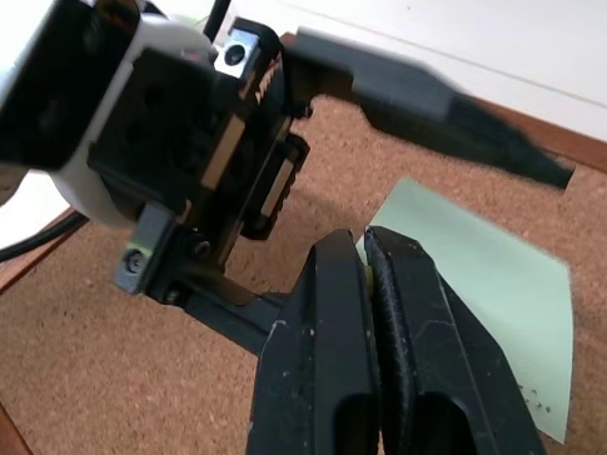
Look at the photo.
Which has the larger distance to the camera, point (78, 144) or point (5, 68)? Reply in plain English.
The farther one is point (78, 144).
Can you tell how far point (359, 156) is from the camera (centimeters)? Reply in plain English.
I'd say 26.8cm.
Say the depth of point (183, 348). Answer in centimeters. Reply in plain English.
About 22.2cm.
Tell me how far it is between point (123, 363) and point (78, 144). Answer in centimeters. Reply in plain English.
It comes to 14.4cm.
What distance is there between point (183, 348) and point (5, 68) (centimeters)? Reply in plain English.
My estimate is 16.8cm.
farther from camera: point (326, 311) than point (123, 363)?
no
